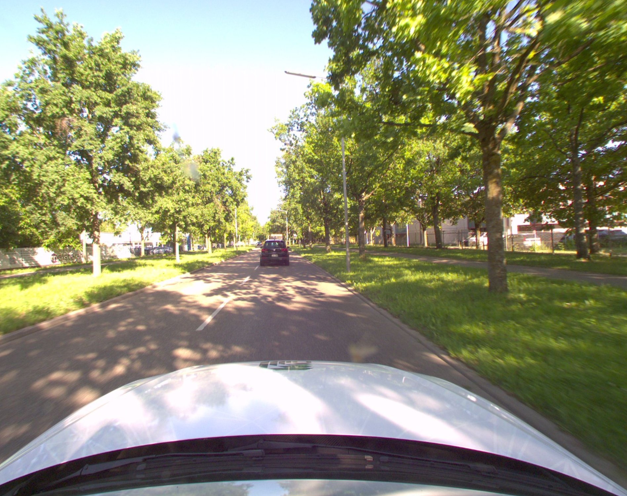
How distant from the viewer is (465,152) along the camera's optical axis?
35.8 feet

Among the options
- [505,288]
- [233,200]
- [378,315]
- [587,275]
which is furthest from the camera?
[233,200]

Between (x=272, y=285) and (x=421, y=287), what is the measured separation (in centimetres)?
495

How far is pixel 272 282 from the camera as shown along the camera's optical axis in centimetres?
1188

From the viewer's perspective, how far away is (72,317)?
7.00m

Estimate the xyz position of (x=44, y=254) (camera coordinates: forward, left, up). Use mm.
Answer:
(26242, 24092, -546)

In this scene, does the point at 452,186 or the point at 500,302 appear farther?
the point at 452,186

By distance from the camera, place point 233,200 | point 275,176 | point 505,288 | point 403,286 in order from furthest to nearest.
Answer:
point 233,200 → point 275,176 → point 403,286 → point 505,288

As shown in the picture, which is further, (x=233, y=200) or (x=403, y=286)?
(x=233, y=200)

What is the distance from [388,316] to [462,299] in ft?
6.17

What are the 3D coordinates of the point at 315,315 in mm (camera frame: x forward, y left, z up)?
(6735, -4, -1373)

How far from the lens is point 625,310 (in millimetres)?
5864

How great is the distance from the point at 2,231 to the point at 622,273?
1330 inches

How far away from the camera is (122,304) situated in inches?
336

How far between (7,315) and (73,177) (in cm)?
922

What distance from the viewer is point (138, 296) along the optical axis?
9880mm

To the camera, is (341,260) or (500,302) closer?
(500,302)

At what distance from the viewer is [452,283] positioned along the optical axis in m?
9.38

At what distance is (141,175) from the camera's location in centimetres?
1310

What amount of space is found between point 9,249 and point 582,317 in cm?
3199

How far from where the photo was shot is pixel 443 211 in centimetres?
2898

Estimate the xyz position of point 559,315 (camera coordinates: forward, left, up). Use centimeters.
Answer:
(573, -397, -108)

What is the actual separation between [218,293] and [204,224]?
3155 centimetres
